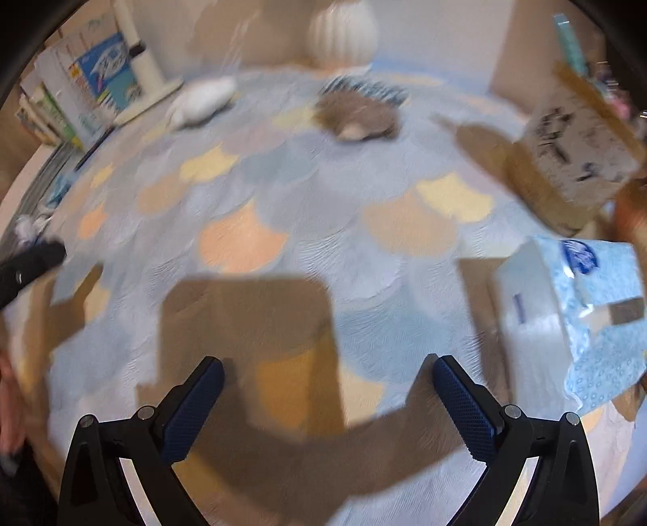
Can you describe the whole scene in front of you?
Your two gripper fingers reach over a table covered in a cloth with a scalloped pattern of blue, grey, orange and yellow, and they cast large shadows on it. A blue and white packet and a holder with a drawing on it are on the right, while a small white item and a brown fuzzy one lie toward the back. Books stand at the back left, a white ribbed vase-like object is by the wall, and part of a person's hand shows at the left edge.
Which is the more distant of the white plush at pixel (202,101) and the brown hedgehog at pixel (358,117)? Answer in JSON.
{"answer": "white plush"}
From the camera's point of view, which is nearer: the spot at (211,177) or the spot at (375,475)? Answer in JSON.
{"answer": "spot at (375,475)"}
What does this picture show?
It shows your open black gripper over a table covered with a pastel scalloped cloth, with small soft-looking items, a blue and white packet and some books around the edges.
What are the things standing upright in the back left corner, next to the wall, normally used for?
Reading
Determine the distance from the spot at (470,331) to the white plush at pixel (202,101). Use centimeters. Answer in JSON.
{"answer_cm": 28.8}
